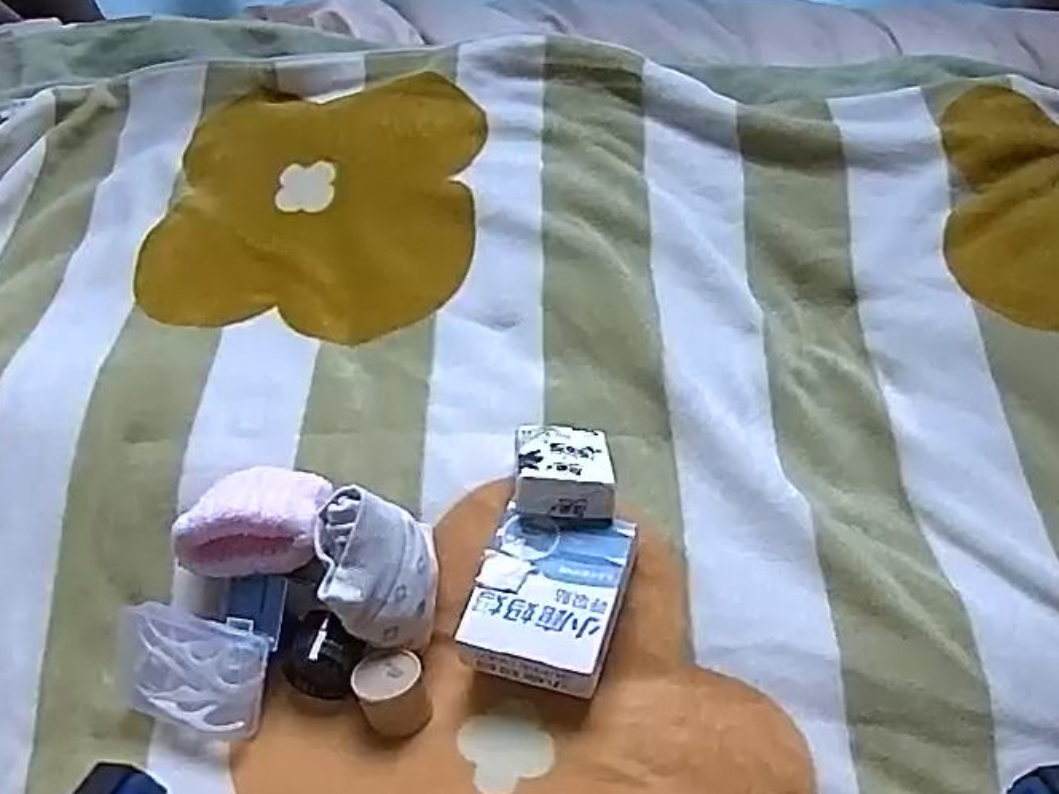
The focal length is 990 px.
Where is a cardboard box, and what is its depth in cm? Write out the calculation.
Pixel: (547, 587)
Opposite edges: (519, 681), (567, 524)
Span in the image = √((567 - 519)² + (681 - 524)²) = 164 px
True span ≈ 7.6 cm
Depth = focal length · true span / span in the image = 990 · 7.6 / 164 = 45.9 cm
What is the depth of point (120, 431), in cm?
52.7
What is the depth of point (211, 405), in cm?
54.0
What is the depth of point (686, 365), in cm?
54.8
